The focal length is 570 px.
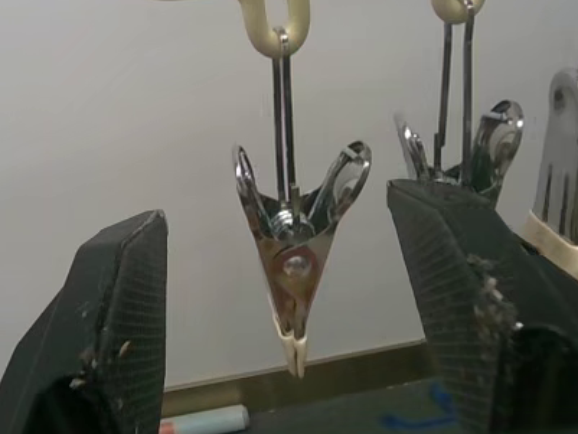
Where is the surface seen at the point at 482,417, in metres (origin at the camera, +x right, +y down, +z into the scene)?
(0.024, 0.025, 0.075)

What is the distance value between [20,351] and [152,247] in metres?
0.031

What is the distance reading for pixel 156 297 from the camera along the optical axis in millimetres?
94

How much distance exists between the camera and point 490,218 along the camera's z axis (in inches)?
3.23

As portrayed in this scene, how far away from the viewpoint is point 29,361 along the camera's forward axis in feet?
0.217

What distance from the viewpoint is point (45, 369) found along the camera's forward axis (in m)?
0.064

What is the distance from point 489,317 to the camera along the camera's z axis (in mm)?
69

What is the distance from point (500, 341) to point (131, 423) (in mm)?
46

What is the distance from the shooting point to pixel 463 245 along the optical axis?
0.077 m

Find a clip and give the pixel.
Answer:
[297,251]

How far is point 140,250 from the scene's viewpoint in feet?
0.284

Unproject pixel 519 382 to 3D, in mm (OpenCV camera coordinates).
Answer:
(27, 19, 70)

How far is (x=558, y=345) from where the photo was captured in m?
0.068
